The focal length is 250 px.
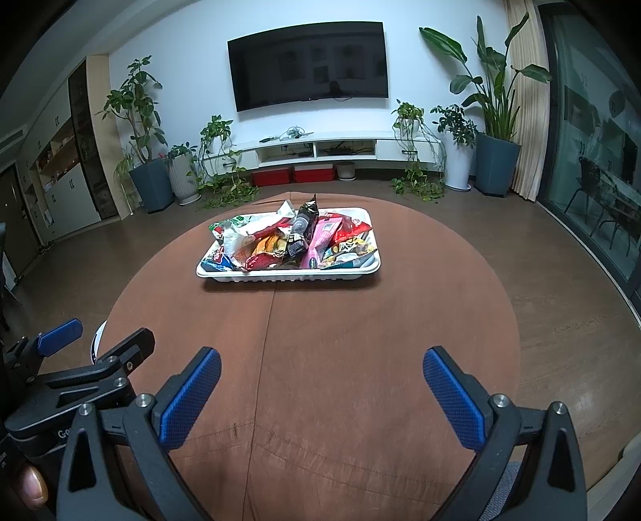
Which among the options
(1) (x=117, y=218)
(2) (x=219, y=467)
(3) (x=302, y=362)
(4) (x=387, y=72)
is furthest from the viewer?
(1) (x=117, y=218)

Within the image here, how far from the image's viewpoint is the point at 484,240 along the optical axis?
1.311 m

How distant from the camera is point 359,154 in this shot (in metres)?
1.936

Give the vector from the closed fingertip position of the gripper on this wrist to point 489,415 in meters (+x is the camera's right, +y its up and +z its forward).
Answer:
(0.052, -0.007, -0.074)

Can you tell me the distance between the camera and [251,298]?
0.348m

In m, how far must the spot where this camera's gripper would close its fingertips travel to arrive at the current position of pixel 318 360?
0.143

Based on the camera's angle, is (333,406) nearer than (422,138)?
Yes

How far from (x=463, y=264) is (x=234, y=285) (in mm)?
380

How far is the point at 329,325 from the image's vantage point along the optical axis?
29.9 cm

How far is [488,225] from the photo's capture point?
1435 millimetres

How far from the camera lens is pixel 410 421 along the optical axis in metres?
0.196

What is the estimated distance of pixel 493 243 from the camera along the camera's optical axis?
1281 millimetres

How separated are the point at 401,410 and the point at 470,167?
2.430 m

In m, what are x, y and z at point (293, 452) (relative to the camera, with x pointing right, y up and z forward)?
(-0.026, -0.159, 0.182)

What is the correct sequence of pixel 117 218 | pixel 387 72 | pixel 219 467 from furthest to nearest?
pixel 117 218
pixel 387 72
pixel 219 467

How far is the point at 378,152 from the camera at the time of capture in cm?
180.9

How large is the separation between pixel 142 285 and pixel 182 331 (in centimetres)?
19.8

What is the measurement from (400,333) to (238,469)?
0.233 meters

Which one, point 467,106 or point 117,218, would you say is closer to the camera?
point 467,106

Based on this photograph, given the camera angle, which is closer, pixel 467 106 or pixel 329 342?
pixel 329 342

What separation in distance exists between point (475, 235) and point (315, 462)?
1.605m

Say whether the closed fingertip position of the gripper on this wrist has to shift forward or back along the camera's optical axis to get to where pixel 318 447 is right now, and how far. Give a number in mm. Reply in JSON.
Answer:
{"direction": "forward", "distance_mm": 56}

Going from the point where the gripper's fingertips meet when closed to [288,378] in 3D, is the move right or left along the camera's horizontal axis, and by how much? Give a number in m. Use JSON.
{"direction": "left", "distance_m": 0.037}

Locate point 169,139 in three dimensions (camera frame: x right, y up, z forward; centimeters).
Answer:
(-155.6, 141.1, 185.8)

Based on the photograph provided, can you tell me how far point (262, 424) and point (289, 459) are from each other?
47 millimetres

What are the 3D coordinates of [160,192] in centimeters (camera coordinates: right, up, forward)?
(-164.4, 86.5, 199.0)

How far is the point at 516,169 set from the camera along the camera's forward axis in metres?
1.729
